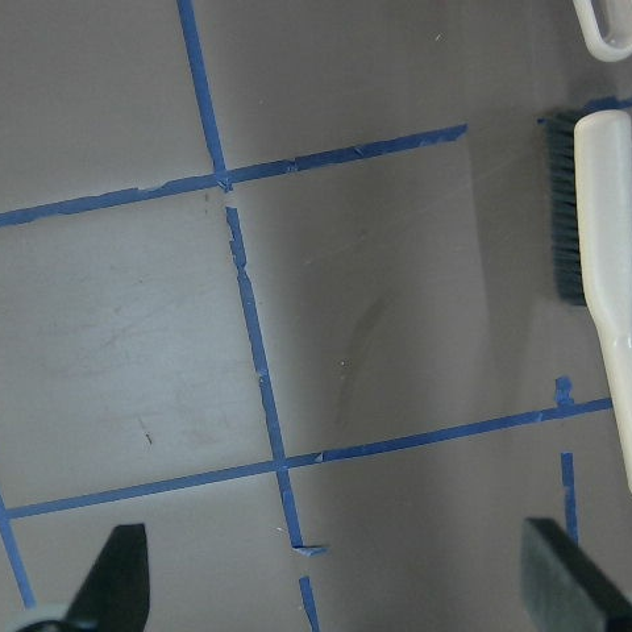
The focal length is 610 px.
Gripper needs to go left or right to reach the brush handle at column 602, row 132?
Should be right.

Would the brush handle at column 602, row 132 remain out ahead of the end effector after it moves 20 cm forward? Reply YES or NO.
YES

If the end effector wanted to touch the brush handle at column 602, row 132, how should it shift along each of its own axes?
You'd move 20.3 cm to the right, 15.6 cm up and 26.6 cm forward.

